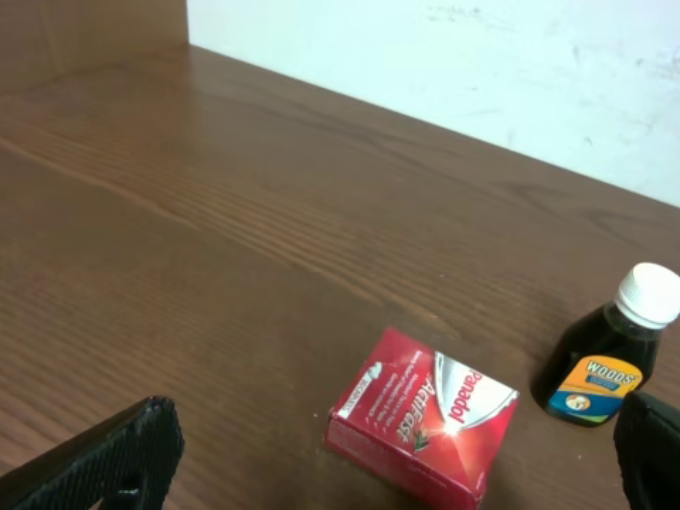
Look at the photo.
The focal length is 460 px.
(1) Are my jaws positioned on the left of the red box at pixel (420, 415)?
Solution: yes
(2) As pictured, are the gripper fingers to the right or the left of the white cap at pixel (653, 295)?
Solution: left
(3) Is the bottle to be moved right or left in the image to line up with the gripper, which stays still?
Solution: left
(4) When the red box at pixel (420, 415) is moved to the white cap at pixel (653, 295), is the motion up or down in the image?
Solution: up
